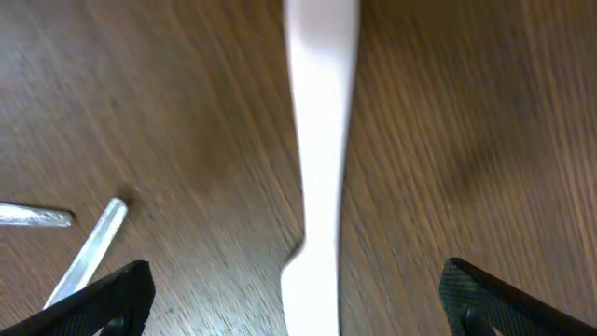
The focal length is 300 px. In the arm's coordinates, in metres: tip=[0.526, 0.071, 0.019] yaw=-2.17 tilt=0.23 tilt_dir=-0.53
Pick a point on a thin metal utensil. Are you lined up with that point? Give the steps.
Thin metal utensil: pixel (76, 279)
Where the gripper would land: (298, 238)
Gap right in the image ≈ -0.096 m
Gap up in the image ≈ -0.023 m
Image right, in the arm's axes = (cos(yaw), sin(yaw)) = (cos(-2.17), sin(-2.17)) = (-0.564, -0.826)
Image up, in the arm's axes = (-sin(yaw), cos(yaw)) = (0.826, -0.564)
Move = gap right * image right + gap up * image up = -0.096 * (-0.564, -0.826) + (-0.023) * (0.826, -0.564) = (0.035, 0.092) m
Goal = tip + move = (0.526, 0.071) + (0.035, 0.092) = (0.561, 0.163) m
Length of the move = sqrt(0.035^2 + 0.092^2) = 0.098 m
Lined up (within 0.02 m)? 0.098 >= 0.02, so no
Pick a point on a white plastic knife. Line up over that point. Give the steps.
White plastic knife: pixel (322, 20)
Where the gripper would land: (298, 238)
Gap right in the image ≈ 0.007 m
Gap up in the image ≈ 0.081 m
Image right, in the arm's axes = (cos(yaw), sin(yaw)) = (cos(-2.17), sin(-2.17)) = (-0.564, -0.826)
Image up, in the arm's axes = (-sin(yaw), cos(yaw)) = (0.826, -0.564)
Move = gap right * image right + gap up * image up = 0.007 * (-0.564, -0.826) + 0.081 * (0.826, -0.564) = (0.063, -0.051) m
Goal = tip + move = (0.526, 0.071) + (0.063, -0.051) = (0.589, 0.020) m
Length of the move = sqrt(0.063^2 + (-0.051)^2) = 0.081 m
Lined up before moving (within 0.02 m)? 0.081 >= 0.02, so no
